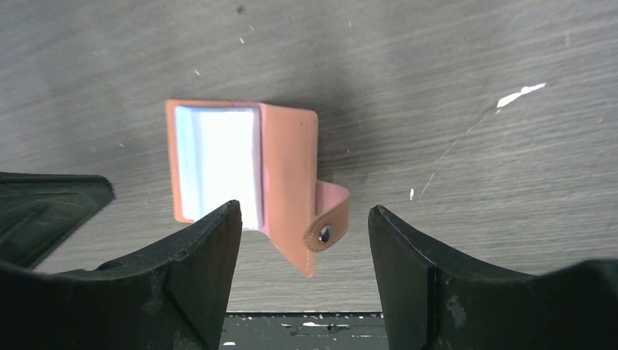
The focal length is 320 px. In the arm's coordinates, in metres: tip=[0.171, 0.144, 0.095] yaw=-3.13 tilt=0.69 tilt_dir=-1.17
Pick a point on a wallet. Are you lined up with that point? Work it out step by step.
Wallet: at (243, 144)
Where the gripper would land if lowered straight down: (343, 169)
Error right in the image ≈ -0.076 m
Error up in the image ≈ 0.017 m
Image right, in the arm's axes = (cos(yaw), sin(yaw)) = (cos(-3.13), sin(-3.13)) = (-1.000, -0.012)
Image up, in the arm's axes = (-sin(yaw), cos(yaw)) = (0.012, -1.000)
Move = error right × image right + error up × image up = -0.076 × (-1.000, -0.012) + 0.017 × (0.012, -1.000) = (0.076, -0.016) m
Goal = tip + move = (0.171, 0.144) + (0.076, -0.016) = (0.247, 0.128) m
Length of the move = √(0.076² + (-0.016)²) = 0.078 m
Lined up (within 0.02 m)? 0.078 ≥ 0.02, so no
